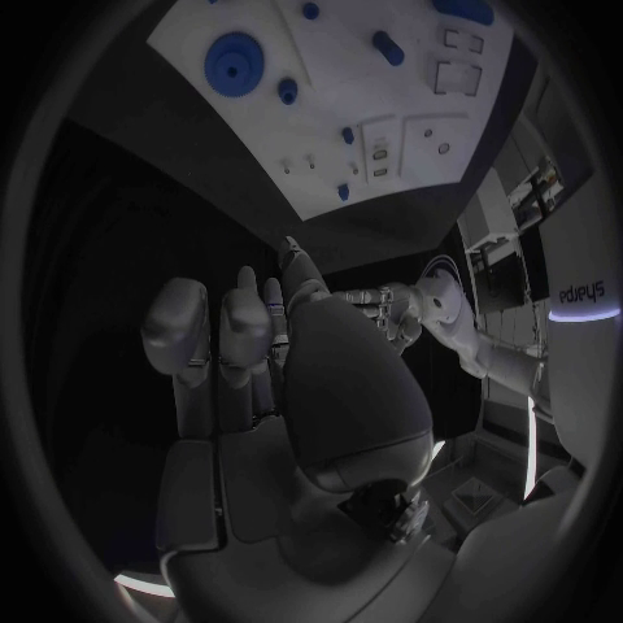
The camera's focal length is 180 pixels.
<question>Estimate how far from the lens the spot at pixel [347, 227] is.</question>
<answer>45.4 cm</answer>
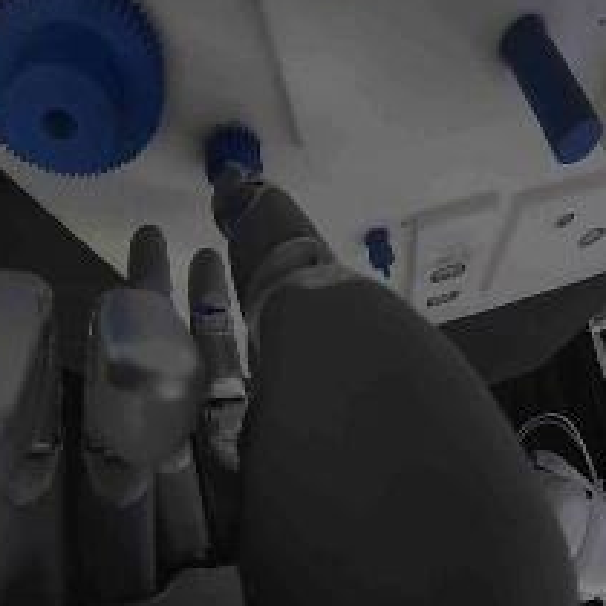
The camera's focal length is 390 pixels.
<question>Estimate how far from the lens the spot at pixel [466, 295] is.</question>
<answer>30.3 cm</answer>
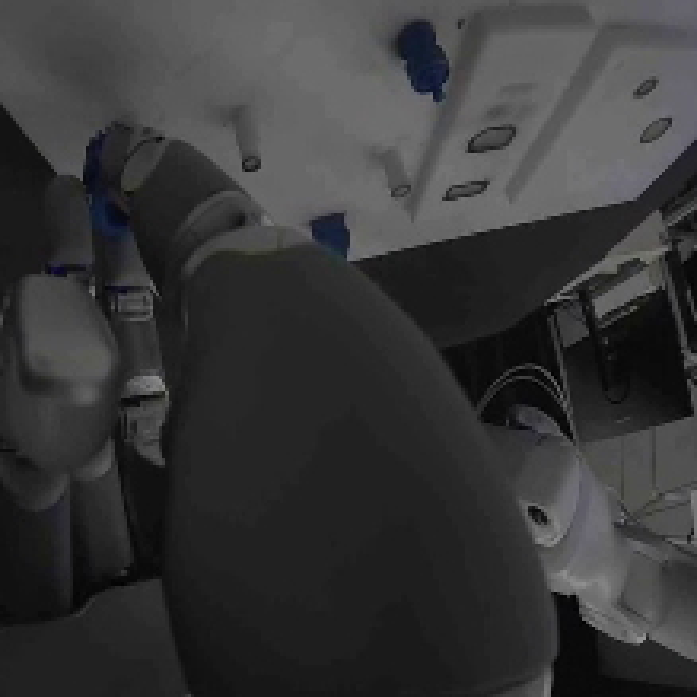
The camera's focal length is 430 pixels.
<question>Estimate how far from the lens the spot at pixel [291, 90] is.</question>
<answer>13.9 cm</answer>
